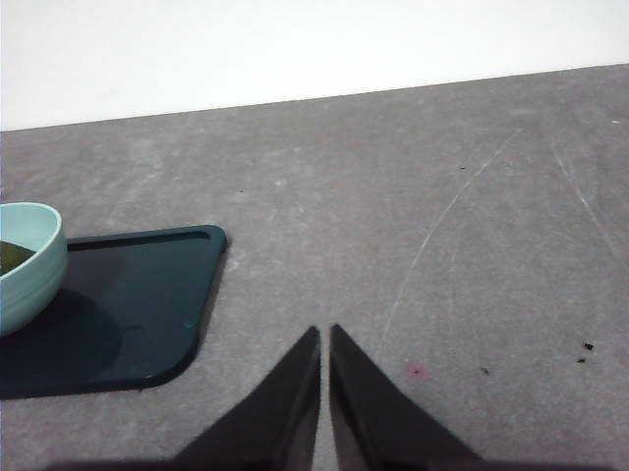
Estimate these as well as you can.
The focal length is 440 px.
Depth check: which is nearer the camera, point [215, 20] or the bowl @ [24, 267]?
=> The bowl @ [24, 267].
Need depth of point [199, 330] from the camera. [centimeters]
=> Approximately 28.6 cm.
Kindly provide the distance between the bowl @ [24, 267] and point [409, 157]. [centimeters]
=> Approximately 35.7 cm.
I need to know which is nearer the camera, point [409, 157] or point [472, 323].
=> Point [472, 323].
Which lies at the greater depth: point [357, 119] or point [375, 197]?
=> Point [357, 119].
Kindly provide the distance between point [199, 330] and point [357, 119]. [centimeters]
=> Approximately 38.9 cm.
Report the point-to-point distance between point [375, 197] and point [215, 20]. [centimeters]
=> Approximately 38.7 cm.
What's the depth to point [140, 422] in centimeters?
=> Approximately 23.9 cm.
